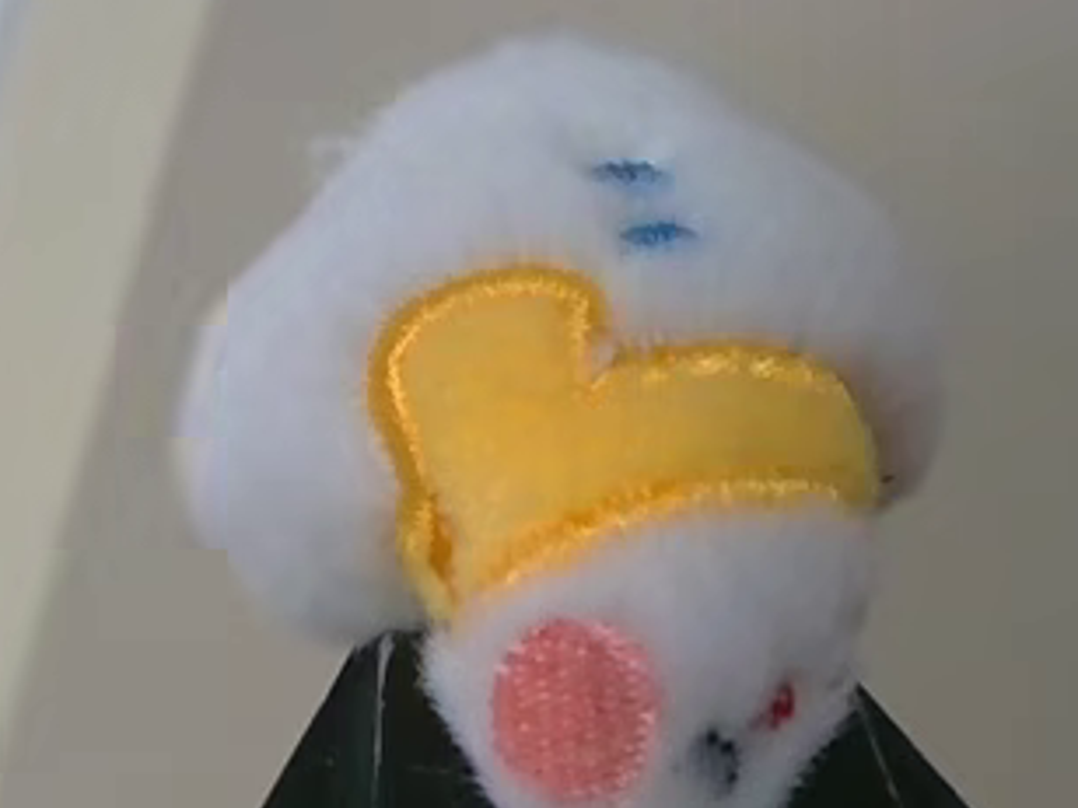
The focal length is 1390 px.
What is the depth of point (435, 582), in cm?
7.1
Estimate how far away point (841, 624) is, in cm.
6.8
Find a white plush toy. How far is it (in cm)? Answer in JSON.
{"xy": [572, 397], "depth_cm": 7.0}
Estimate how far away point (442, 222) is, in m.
0.08
